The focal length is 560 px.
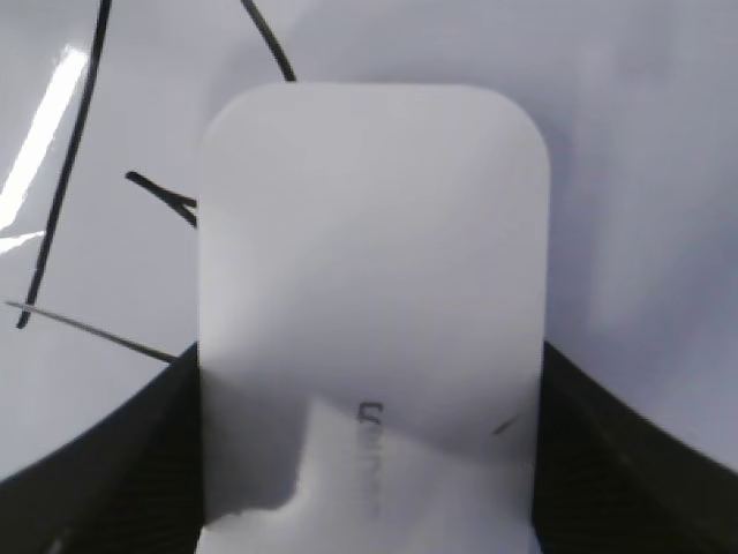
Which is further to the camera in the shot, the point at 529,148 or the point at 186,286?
the point at 186,286

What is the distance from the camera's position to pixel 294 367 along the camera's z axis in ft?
0.331

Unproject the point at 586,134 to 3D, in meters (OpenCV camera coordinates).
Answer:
(0.052, -0.030, 0.139)

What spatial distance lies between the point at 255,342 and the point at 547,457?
2.15 inches

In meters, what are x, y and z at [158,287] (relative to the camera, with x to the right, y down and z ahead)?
(-0.054, 0.008, 0.144)

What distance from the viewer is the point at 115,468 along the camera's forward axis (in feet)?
0.238

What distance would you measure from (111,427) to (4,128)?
0.306 feet

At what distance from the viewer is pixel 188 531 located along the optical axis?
0.317ft

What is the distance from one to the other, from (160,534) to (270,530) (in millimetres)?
24

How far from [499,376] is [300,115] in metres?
0.058

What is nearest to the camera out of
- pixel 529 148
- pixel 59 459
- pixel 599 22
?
pixel 59 459

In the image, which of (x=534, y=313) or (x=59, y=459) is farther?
(x=534, y=313)

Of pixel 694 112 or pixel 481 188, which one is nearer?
pixel 481 188

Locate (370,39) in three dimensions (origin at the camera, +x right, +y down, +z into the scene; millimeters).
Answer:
(0, -52, 136)

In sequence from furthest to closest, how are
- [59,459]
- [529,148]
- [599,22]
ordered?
1. [599,22]
2. [529,148]
3. [59,459]

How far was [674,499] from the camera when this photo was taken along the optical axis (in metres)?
0.066

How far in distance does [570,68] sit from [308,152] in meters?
0.075

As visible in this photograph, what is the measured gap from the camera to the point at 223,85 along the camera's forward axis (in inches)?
5.24

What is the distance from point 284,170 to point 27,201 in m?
0.081

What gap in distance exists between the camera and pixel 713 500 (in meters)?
0.066

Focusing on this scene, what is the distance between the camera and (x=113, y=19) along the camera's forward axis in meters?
0.132

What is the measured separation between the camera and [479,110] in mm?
98

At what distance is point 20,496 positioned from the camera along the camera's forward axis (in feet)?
0.218
